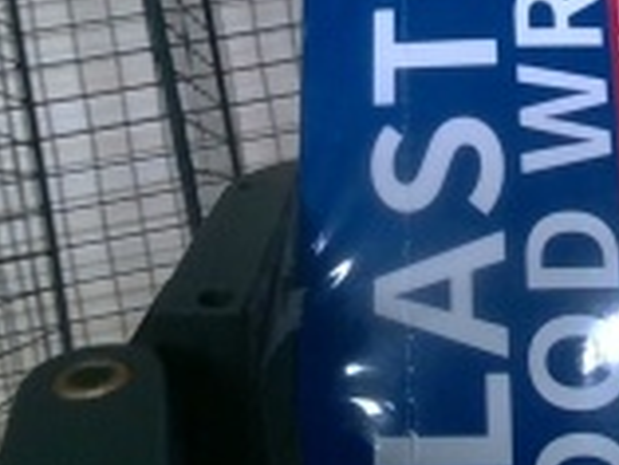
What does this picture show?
A close-up of a shiny blue package with large white sideways lettering next to dark gripper parts, with a dark wire grid over a pale background behind them.
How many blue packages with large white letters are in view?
There is one blue package with large white letters.
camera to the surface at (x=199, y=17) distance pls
about 13.5 inches
